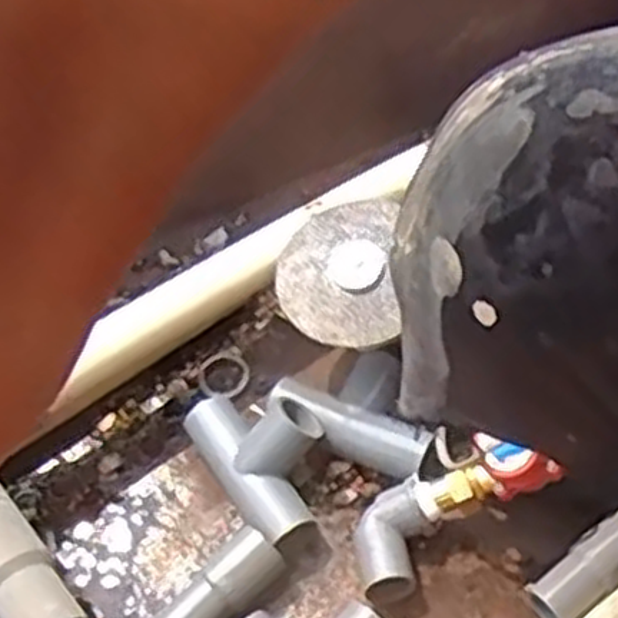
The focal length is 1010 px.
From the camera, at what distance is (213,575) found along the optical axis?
55.4 cm

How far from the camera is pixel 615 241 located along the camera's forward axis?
27.8cm

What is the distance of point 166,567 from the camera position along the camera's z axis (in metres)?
0.590

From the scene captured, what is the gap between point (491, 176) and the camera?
0.290 metres

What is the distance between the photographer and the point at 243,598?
1.835 ft

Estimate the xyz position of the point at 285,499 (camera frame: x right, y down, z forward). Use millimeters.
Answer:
(-13, 109, 573)

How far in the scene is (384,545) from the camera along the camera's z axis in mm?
548

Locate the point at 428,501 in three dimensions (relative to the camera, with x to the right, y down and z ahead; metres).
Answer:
(0.068, 0.109, 0.559)

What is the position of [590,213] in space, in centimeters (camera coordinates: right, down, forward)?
(7.9, -2.7, 27.8)

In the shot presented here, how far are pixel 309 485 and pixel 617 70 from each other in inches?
14.59

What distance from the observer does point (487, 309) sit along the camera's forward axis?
292mm

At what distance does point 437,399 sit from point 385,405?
0.263 m

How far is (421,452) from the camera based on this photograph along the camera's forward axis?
0.589m

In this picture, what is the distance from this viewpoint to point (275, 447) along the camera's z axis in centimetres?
58.6
